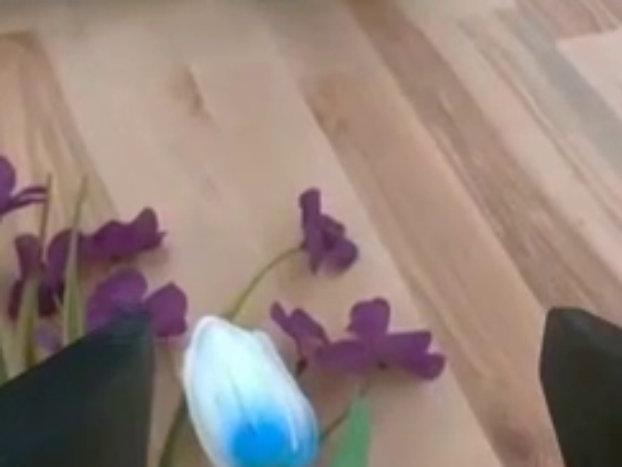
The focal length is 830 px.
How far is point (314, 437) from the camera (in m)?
0.237
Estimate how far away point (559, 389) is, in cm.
10.2
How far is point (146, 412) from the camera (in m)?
0.101
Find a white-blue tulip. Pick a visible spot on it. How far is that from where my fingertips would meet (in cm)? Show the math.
Where the fingertips would meet: pixel (352, 337), depth ≈ 10.9 cm
White-blue tulip: pixel (248, 401), depth ≈ 22.6 cm
Forward = object depth - fingertip depth = 22.6 - 10.9 = 11.7 cm
Right of the fingertips ≈ -1.7 cm
Down from the fingertips ≈ 3.8 cm
Total distance = sqrt(forward^2 + right^2 + down^2) = sqrt(11.7^2 + (-1.7)^2 + 3.8^2) = 12.4 cm
